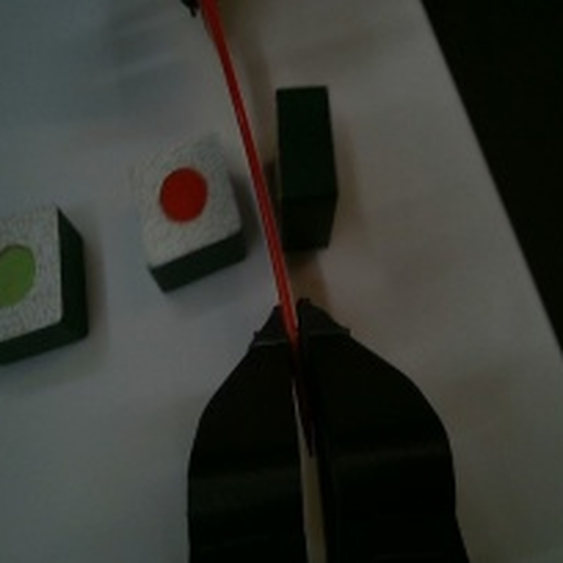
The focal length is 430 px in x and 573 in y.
Question: Tell me the distance from the viewpoint to the dark end block at (304, 158). Answer in a sentence.
Answer: The depth is 14.7 centimetres.

Question: Which is closer to the camera if you compare pixel (178, 120) and pixel (307, 211)? Tell me briefly.
Answer: Closer: pixel (307, 211)

Question: Say the depth of pixel (545, 75). Answer in a sentence.
Answer: The depth is 19.9 centimetres.

Question: What's the camera's distance to pixel (561, 78)? Tell me briefly.
Answer: About 19.8 centimetres from the camera.

Question: Which object lies further away from the lens, pixel (153, 17) or pixel (155, 338)? Answer in a sentence.
Answer: Pixel (153, 17) is the farther one.

Question: Taking depth into account, what's the distance between the dark end block at (304, 158) and pixel (155, 338)? Tell me briefly.
Answer: Roughly 8.2 centimetres.

Question: Checking: how far is pixel (9, 131) from my camera right now? Answer in a sentence.
Answer: Pixel (9, 131) sits about 19.8 centimetres away.

Question: dist pixel (178, 120) to pixel (307, 211)? Tell me briefly.
Answer: About 8.2 centimetres apart.

